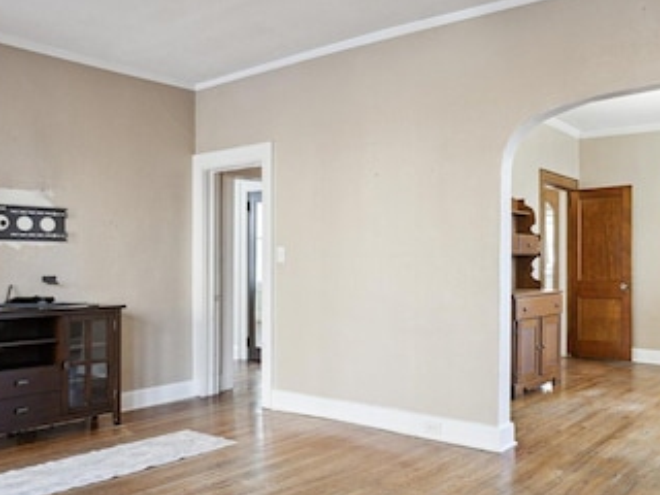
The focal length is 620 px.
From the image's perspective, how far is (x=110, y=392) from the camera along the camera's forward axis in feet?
16.6

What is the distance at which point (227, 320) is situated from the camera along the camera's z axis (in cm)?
618

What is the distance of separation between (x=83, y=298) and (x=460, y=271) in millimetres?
3142

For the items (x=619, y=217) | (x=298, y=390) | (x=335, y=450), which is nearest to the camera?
(x=335, y=450)

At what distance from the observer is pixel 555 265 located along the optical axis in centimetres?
783

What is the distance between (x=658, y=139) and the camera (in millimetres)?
6977

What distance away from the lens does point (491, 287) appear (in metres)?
3.99

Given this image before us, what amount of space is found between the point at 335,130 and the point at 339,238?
33.4 inches

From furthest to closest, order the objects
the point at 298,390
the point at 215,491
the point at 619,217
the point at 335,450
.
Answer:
the point at 619,217 → the point at 298,390 → the point at 335,450 → the point at 215,491

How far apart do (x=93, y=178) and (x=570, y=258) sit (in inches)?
219

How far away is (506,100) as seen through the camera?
393 cm

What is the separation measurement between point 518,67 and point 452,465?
8.36 feet

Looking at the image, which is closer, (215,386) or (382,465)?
(382,465)

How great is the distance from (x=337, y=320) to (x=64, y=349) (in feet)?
6.43

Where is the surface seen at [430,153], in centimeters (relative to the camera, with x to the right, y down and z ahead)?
(73, -66, 435)

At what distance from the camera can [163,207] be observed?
5926 mm

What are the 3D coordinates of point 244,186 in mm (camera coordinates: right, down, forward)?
(-954, -712, 7620)

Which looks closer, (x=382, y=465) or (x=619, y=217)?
(x=382, y=465)

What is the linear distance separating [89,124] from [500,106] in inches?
134

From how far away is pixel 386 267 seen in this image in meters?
4.61

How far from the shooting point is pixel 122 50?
524 cm

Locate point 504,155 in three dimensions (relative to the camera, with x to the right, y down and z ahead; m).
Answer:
(1.15, -0.60, 3.93)

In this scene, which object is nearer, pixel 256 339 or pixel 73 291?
pixel 73 291
